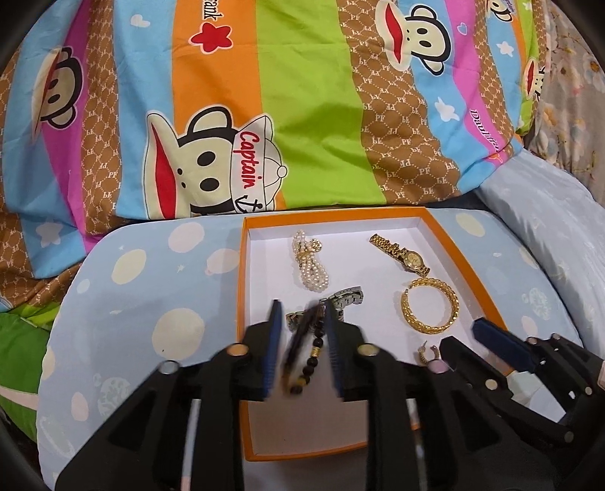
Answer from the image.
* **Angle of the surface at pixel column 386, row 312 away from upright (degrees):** 90 deg
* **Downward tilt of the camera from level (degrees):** 45 deg
